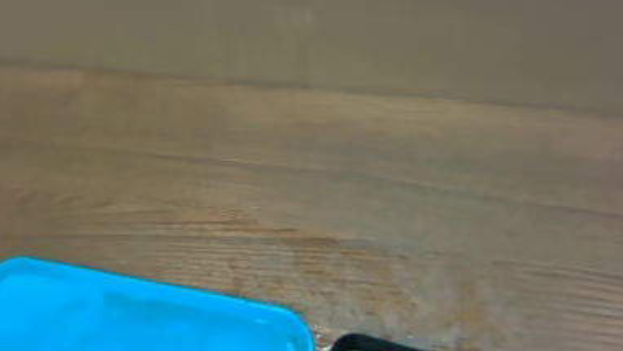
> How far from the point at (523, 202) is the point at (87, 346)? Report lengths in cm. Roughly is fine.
54cm
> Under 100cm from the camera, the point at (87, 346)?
yes
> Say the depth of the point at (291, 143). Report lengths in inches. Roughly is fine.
29in
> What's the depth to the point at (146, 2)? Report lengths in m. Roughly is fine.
0.76m
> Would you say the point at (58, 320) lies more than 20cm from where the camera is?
yes
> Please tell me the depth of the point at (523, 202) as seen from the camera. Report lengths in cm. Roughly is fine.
67cm
